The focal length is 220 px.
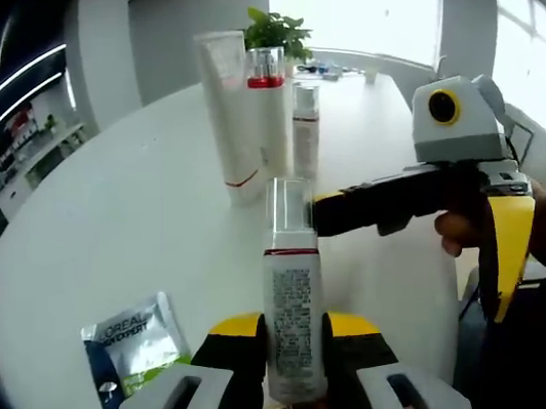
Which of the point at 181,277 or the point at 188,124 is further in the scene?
the point at 188,124

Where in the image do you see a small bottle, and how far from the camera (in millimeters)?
(307, 130), 233 millimeters

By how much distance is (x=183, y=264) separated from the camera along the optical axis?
7.65 inches

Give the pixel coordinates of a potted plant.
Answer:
[279, 29]

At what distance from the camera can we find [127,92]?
1.917 metres

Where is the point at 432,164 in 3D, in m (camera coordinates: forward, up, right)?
(0.134, 0.033, 0.123)

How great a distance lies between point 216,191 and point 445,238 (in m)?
0.262

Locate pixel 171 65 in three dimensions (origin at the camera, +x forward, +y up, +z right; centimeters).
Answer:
(219.8, 182.8, -136.2)

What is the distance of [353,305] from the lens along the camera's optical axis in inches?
5.98

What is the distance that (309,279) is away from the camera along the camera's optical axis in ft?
0.334

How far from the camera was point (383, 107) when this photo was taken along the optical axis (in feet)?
1.796

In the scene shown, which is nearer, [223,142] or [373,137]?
[223,142]

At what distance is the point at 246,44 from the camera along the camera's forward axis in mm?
728

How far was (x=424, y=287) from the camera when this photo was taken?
15.1cm

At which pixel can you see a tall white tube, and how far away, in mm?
(228,110), 173 mm

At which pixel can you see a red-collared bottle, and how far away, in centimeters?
(271, 110), 23.1 centimeters

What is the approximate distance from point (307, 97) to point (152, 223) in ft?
0.766

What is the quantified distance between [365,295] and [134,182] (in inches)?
14.72

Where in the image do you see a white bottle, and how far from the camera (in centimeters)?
(290,305), 9.5 centimeters

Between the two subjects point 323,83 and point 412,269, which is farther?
point 323,83

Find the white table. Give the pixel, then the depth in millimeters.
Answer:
(138,222), 245 millimeters

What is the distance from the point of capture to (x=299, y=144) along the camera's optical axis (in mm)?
248

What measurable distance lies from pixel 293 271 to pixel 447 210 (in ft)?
0.454
